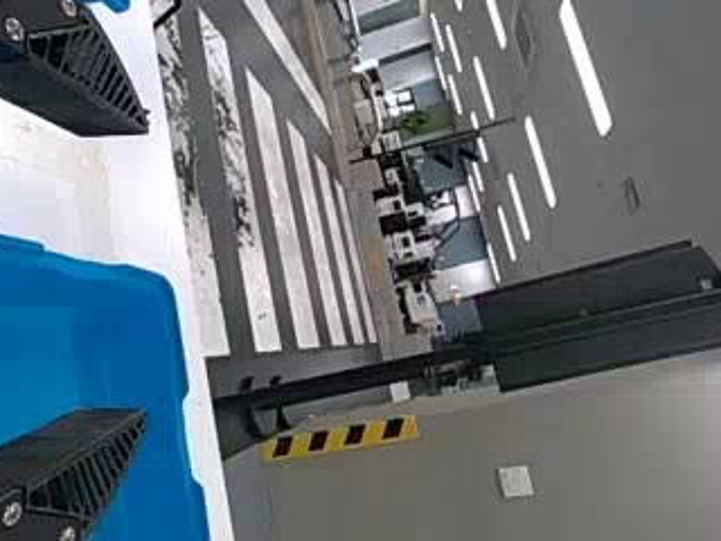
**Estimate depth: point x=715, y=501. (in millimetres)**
2040

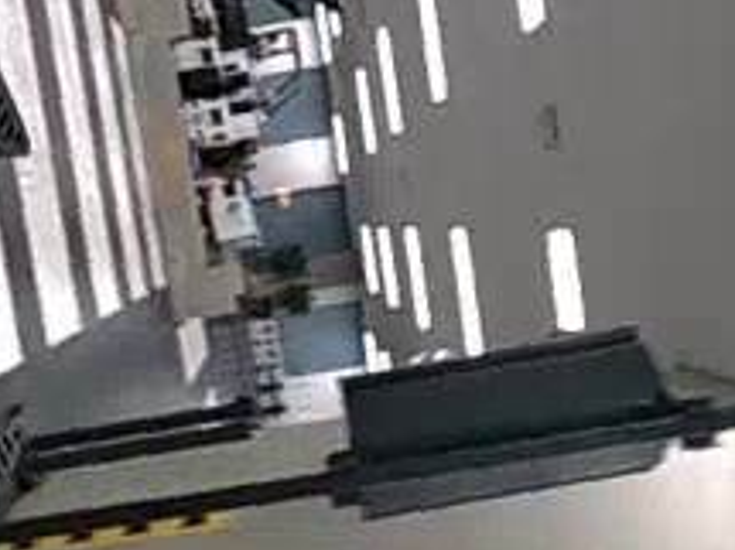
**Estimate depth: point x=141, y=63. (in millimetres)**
6547

